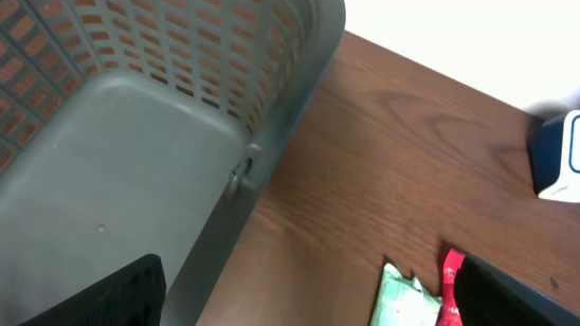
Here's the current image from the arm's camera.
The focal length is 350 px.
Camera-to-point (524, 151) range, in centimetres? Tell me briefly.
The depth at point (524, 151) is 53.9 centimetres.
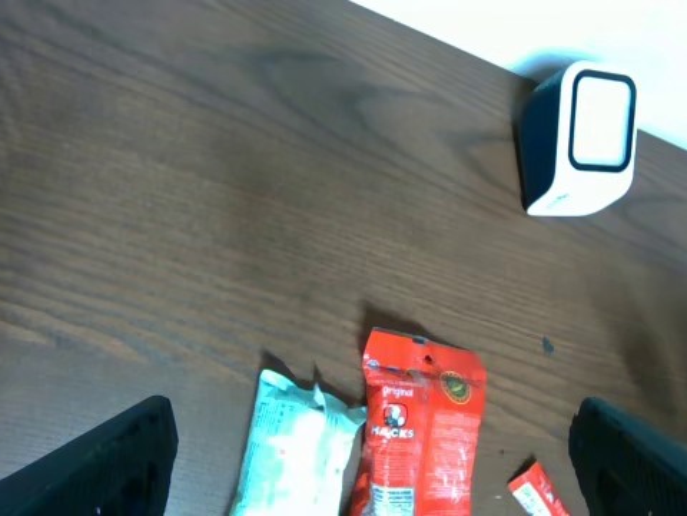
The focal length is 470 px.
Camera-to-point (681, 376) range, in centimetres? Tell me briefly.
The depth at point (681, 376) is 45.8 centimetres.
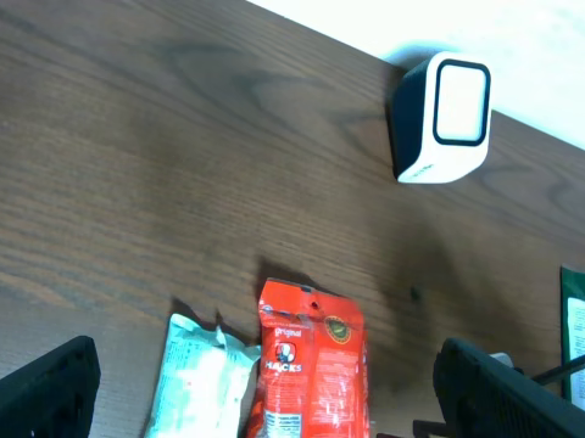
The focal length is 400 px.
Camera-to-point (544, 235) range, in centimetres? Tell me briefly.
The depth at point (544, 235) is 54.1 centimetres.
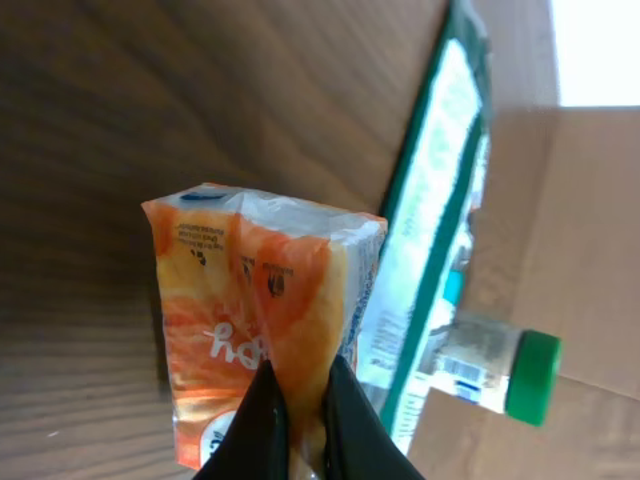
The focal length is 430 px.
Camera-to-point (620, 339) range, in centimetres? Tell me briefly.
The depth at point (620, 339) is 63.0 centimetres.
